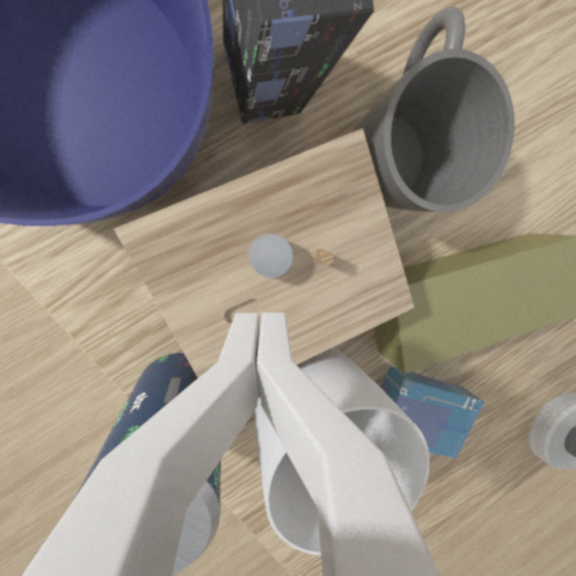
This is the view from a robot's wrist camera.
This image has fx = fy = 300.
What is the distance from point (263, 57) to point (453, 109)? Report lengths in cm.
14.6
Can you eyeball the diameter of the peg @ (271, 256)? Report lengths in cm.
2.2
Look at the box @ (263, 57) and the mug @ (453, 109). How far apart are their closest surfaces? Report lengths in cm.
3.4
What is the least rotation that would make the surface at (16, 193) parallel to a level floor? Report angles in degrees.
76
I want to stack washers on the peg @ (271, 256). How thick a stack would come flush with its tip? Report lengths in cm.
1.4
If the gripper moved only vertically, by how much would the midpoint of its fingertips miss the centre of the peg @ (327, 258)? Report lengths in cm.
4.6
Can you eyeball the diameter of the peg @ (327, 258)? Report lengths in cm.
0.7
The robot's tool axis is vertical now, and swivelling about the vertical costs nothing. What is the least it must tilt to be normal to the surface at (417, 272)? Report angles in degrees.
90
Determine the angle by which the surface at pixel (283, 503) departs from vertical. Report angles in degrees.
0
